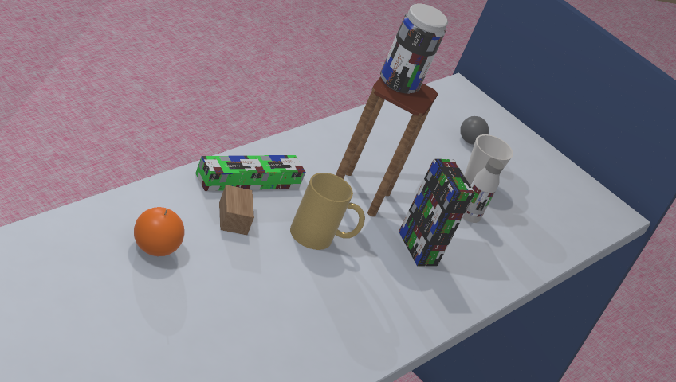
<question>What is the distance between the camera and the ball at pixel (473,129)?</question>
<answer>Approx. 2.57 m</answer>
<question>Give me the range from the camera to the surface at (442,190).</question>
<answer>Approx. 2.18 m</answer>
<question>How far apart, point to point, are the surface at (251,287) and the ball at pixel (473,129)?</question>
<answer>Approx. 0.71 m</answer>
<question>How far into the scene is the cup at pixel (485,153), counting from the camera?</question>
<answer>Approx. 2.44 m</answer>
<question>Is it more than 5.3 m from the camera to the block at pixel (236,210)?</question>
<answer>No</answer>
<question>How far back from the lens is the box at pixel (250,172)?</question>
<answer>Approx. 2.22 m</answer>
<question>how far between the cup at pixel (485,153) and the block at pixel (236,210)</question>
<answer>Approx. 0.55 m</answer>
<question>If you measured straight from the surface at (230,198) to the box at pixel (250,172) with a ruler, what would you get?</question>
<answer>Approx. 0.09 m</answer>
